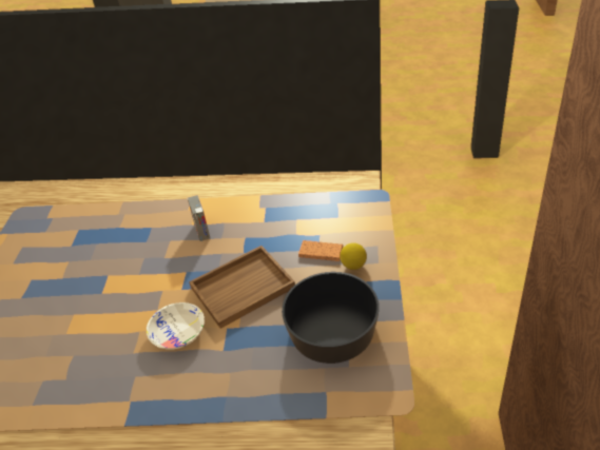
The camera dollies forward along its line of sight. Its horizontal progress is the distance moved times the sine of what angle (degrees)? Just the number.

49

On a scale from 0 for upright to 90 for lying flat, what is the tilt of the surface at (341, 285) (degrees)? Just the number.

9

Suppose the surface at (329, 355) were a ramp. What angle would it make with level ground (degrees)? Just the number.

80

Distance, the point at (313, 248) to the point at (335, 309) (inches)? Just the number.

4.8

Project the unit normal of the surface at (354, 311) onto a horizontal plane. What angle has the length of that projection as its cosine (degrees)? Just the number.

90

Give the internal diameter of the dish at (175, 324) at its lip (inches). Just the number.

2.9

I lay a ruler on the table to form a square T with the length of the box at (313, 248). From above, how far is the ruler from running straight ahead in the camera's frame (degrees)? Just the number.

14

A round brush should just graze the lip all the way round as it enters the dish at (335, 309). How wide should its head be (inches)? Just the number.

4.8

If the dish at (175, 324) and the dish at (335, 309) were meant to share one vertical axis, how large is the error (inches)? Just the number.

8.3

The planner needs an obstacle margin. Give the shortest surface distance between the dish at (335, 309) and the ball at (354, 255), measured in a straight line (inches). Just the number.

1.5

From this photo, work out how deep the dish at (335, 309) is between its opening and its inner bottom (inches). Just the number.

1.6

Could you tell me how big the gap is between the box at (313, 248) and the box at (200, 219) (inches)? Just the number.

5.9

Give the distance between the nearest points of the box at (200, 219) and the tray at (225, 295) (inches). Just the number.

3.1

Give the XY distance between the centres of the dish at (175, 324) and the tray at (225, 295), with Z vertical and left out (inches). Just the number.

4.4

